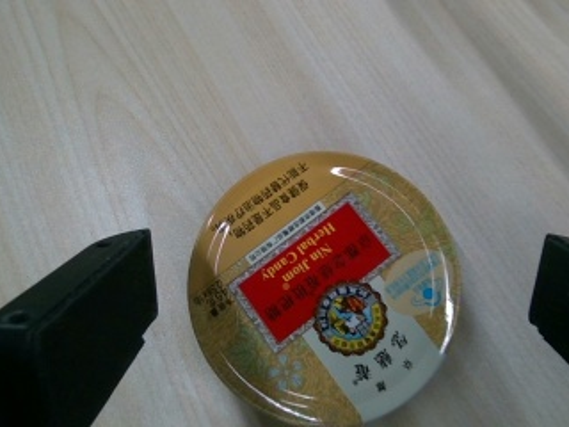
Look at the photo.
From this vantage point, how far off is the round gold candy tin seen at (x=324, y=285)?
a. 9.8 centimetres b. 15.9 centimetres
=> a
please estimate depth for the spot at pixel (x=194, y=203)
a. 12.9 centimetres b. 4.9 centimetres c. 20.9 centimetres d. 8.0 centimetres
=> a
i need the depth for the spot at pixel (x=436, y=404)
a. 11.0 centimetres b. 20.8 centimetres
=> a
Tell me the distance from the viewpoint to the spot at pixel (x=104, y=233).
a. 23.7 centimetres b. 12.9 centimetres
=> b
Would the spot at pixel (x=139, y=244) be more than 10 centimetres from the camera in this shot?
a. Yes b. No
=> b
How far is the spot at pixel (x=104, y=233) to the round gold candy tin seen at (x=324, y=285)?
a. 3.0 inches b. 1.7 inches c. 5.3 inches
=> a
